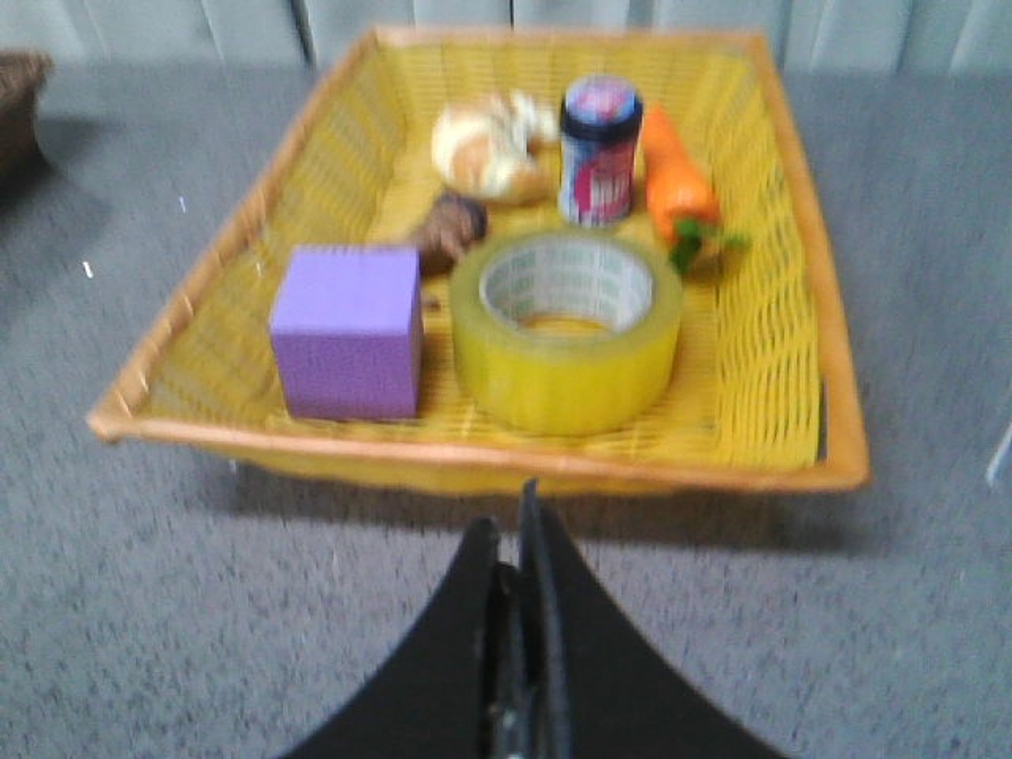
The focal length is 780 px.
Looking at the tape at pixel (543, 383), how wide is it? 4.0 inches
Can you estimate how far the yellow basket at pixel (761, 411) is from the toy carrot at pixel (683, 206)? 6.1 inches
What's the z-distance of the tape at pixel (543, 383) from the camera? 13.3 inches
